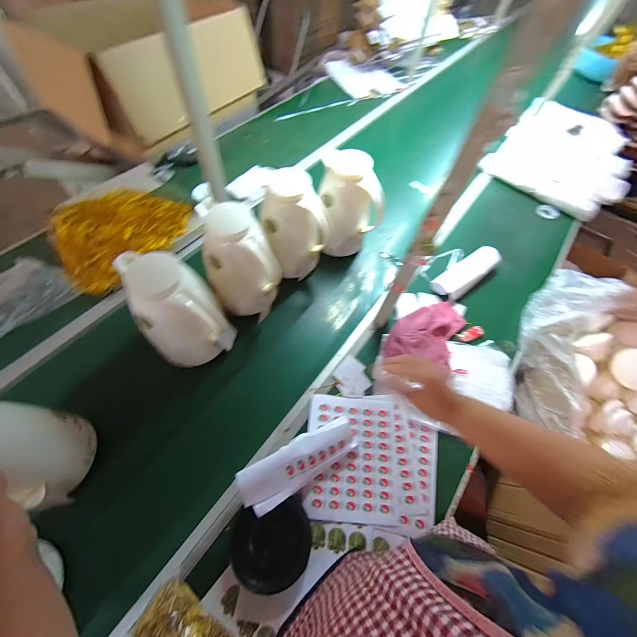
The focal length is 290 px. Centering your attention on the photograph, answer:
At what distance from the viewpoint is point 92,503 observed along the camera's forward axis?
0.519m

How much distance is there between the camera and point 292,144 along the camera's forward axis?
1209mm

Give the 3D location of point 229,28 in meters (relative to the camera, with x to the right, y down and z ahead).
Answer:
(-0.316, -1.027, 1.020)

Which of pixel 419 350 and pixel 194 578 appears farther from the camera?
pixel 419 350

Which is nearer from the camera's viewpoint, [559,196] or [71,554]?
[71,554]

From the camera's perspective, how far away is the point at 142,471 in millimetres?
557

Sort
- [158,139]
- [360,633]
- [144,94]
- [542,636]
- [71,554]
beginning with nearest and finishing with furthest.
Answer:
[542,636] → [360,633] → [71,554] → [144,94] → [158,139]

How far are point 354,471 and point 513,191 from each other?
1113mm

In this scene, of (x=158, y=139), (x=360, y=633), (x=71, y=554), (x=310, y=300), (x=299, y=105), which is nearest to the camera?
(x=360, y=633)

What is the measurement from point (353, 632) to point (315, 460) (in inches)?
12.17

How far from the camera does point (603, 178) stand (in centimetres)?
102.6

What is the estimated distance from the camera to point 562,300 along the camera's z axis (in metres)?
0.715

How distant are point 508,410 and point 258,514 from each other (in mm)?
588

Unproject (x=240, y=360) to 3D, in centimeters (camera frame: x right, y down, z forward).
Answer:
(-18.7, 10.2, 69.2)

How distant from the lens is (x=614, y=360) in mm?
672

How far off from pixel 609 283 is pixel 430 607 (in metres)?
0.810

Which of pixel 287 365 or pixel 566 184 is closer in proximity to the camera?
pixel 287 365

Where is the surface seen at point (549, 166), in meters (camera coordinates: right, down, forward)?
(0.890, -0.584, 1.108)

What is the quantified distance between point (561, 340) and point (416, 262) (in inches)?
17.09

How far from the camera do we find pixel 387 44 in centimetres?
135.9

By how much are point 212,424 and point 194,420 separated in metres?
0.038

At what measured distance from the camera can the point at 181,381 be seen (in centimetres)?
63.2

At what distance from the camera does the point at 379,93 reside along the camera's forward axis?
1356 mm
